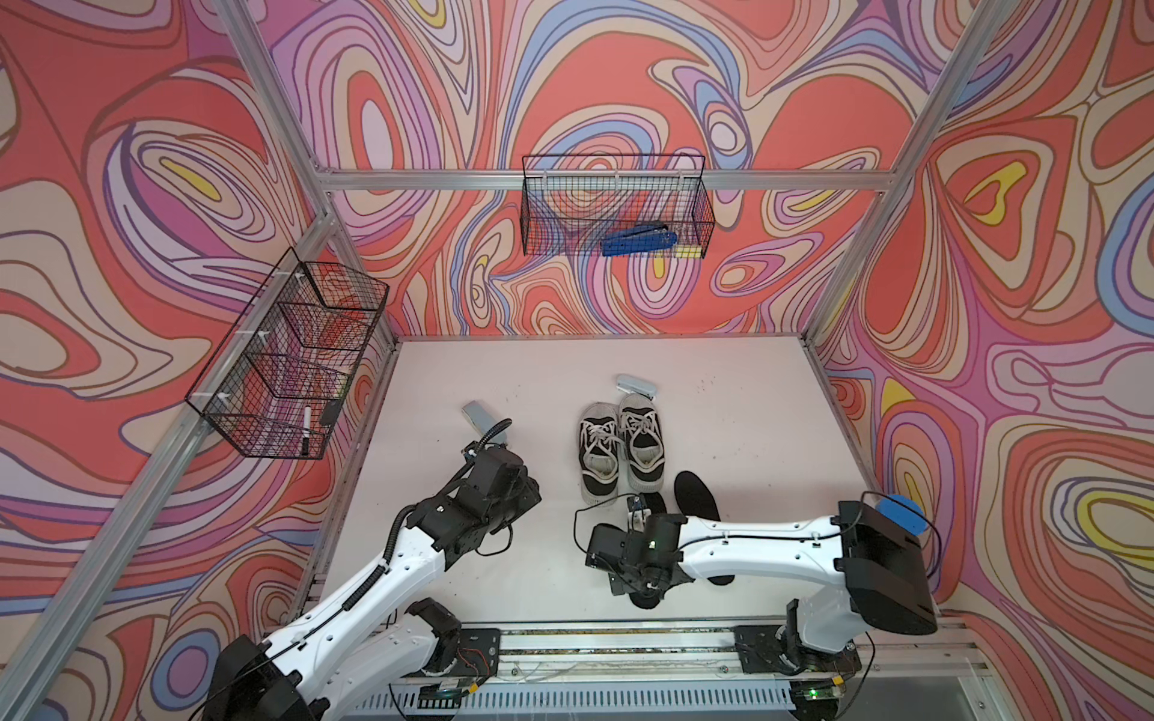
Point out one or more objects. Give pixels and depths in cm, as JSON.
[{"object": "small grey white device", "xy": [644, 388], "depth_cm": 106.2}]
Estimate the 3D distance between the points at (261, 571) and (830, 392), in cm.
132.2
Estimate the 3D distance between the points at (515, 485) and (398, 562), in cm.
24.1
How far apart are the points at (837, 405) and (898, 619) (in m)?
0.81
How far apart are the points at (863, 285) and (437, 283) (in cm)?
104.3
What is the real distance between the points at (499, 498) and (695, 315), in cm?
81.6
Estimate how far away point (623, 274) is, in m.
1.13
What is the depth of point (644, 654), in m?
0.76
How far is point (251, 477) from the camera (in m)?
0.75
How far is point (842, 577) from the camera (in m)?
0.43
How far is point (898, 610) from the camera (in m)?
0.41
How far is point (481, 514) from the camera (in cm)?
59.5
